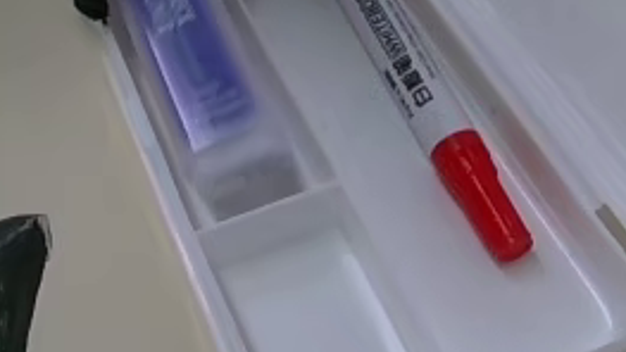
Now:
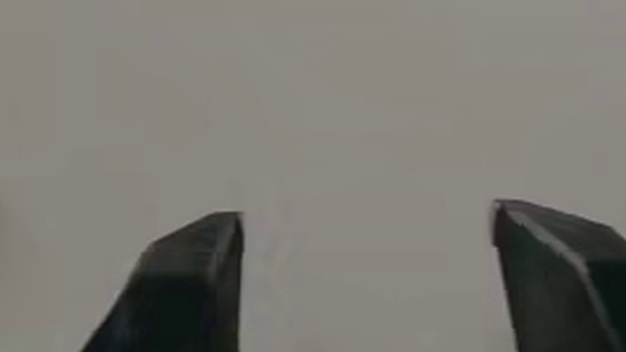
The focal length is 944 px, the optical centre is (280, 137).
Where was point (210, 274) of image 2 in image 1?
on the gripper
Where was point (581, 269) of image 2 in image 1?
on the gripper
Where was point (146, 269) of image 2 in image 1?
on the gripper
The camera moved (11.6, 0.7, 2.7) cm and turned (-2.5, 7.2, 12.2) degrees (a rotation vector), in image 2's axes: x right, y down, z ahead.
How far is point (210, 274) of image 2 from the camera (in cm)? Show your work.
Match in image 1: it moves with the camera, so can't triangulate
Depth ≈ 7.7 cm
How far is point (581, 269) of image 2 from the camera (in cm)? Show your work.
Match in image 1: it moves with the camera, so can't triangulate
Depth ≈ 7.5 cm
